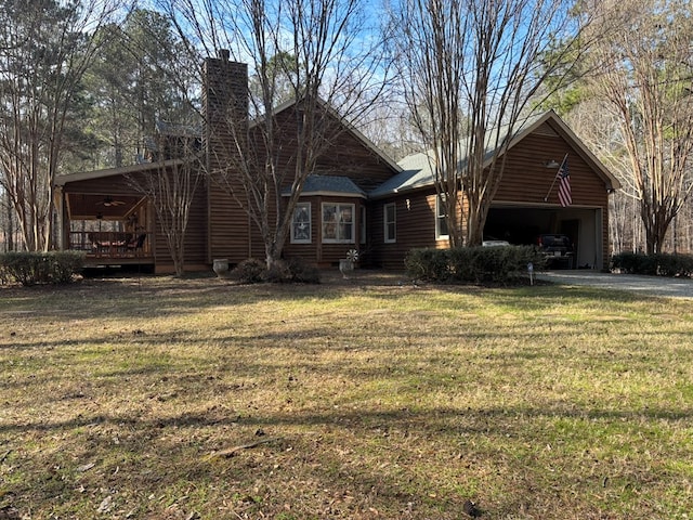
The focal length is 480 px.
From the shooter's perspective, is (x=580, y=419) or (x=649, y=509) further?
(x=580, y=419)

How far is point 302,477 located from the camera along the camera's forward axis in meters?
2.47

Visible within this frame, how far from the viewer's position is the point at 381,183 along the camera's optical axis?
18.6 metres

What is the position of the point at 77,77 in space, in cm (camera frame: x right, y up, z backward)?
(-769, 521, -1369)

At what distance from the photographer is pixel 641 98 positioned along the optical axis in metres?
16.0

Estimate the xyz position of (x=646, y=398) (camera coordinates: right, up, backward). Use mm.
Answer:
(2238, -1028, -3566)

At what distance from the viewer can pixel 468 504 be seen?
7.20 feet

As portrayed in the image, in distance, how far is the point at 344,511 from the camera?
2.18 metres

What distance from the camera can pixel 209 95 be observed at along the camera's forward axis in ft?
40.5

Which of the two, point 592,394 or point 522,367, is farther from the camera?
point 522,367

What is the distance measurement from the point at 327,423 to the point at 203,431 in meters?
0.79

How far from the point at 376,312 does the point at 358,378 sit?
3570 mm

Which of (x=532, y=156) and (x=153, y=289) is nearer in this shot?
(x=153, y=289)

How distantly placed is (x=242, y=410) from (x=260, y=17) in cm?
984

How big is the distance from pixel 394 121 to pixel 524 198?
7.99 m

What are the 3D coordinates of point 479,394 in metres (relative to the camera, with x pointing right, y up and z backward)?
(1.01, -1.03, -3.65)

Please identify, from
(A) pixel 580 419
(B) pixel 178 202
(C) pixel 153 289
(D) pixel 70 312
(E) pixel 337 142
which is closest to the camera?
(A) pixel 580 419

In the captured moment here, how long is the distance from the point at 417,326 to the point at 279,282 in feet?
18.6

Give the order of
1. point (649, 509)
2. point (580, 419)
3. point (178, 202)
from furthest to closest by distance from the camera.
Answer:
point (178, 202)
point (580, 419)
point (649, 509)

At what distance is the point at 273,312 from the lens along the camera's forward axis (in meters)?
7.76

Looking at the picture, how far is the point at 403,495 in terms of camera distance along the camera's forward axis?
229 centimetres

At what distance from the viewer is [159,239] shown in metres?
16.0

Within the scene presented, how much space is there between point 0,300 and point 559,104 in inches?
937
